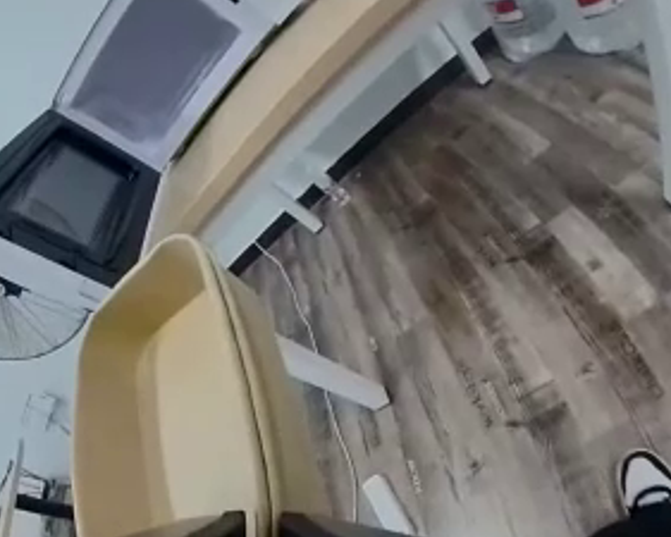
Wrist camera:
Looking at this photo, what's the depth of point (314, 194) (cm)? 172.3cm
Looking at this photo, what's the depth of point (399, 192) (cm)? 145.7cm
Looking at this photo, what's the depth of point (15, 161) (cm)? 38.0cm
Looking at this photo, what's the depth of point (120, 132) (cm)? 61.4cm
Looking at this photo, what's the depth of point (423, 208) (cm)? 132.7cm
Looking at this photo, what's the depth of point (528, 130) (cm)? 118.9cm
